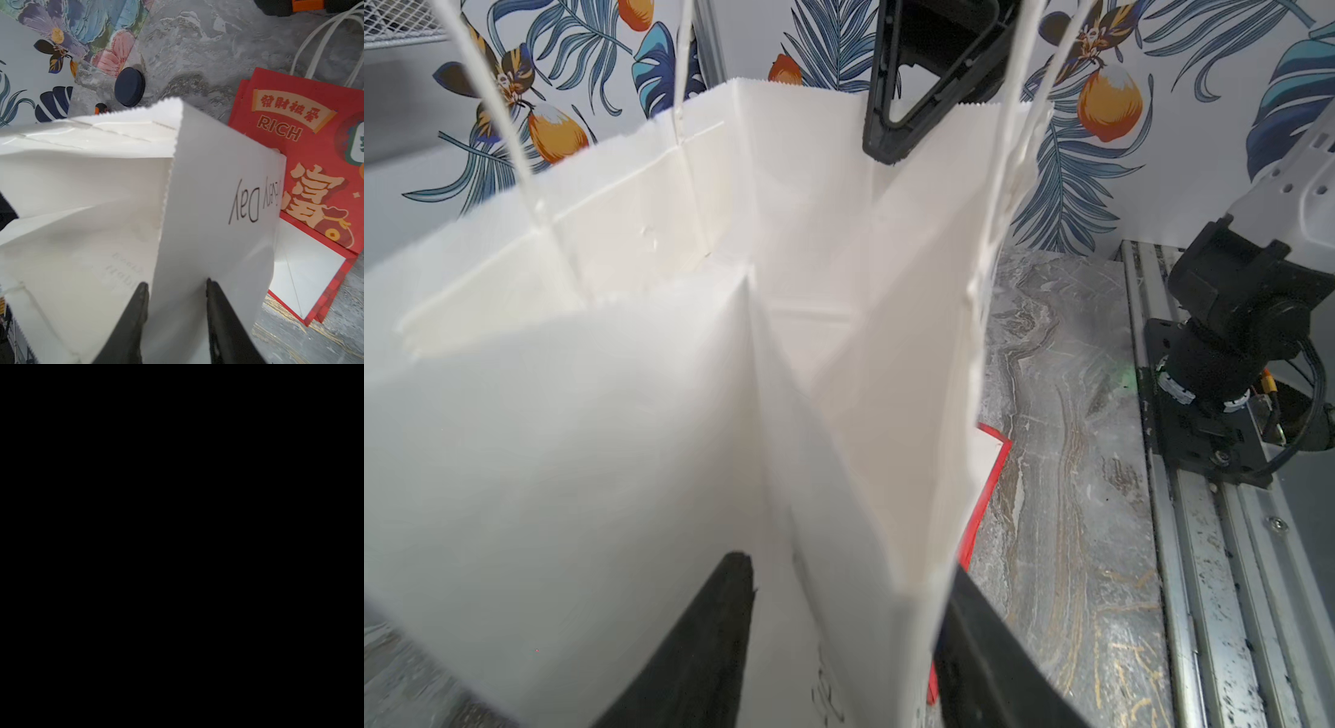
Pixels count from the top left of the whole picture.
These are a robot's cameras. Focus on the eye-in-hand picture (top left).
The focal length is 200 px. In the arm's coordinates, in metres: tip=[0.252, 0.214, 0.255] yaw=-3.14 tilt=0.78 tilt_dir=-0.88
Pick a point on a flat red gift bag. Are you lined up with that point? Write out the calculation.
Flat red gift bag: at (339, 157)
Going straight down, the gripper lands at: (269, 231)
Error right in the image ≈ 0.088 m
Error up in the image ≈ 0.095 m
Image right, in the arm's axes = (cos(yaw), sin(yaw)) = (cos(-3.14), sin(-3.14)) = (-1.000, -0.002)
Image up, in the arm's axes = (-sin(yaw), cos(yaw)) = (0.002, -1.000)
Move = error right × image right + error up × image up = 0.088 × (-1.000, -0.002) + 0.095 × (0.002, -1.000) = (-0.088, -0.095) m
New position = tip + move = (0.252, 0.214) + (-0.088, -0.095) = (0.164, 0.119) m
Length of the move = √((-0.088)² + (-0.095)²) = 0.129 m
Lined up (within 0.02 m)? 0.129 ≥ 0.02, so no
